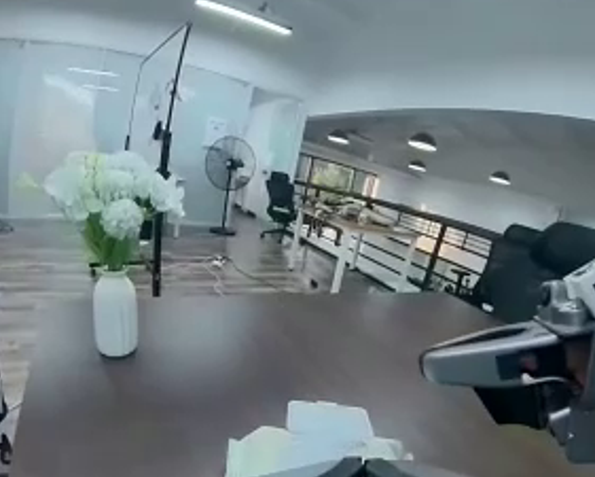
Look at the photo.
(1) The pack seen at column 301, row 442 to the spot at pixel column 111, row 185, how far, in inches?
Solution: My estimate is 13.4 inches.
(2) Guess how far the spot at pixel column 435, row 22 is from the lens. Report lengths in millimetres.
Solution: It's about 3298 millimetres away.
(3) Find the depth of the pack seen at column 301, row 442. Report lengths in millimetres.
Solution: It's roughly 265 millimetres from the lens.
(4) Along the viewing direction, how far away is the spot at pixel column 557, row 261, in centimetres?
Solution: 81.2 centimetres from the camera.
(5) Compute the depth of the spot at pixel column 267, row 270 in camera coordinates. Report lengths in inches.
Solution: Maybe 143.9 inches.
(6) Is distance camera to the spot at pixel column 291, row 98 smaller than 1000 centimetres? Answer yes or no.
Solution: Yes
